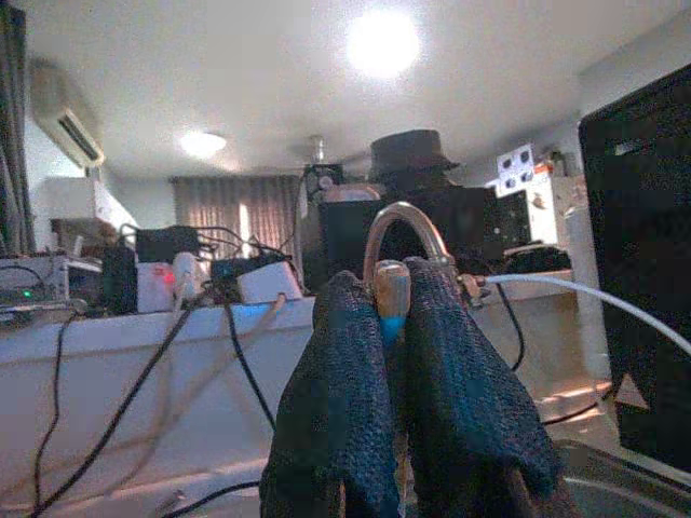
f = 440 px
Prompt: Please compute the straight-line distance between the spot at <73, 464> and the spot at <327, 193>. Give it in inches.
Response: It comes to 18.8 in.

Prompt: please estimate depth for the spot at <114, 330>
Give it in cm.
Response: About 46.6 cm.

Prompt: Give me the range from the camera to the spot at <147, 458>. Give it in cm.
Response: Around 47.8 cm.

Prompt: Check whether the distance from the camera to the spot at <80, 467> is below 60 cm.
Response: yes

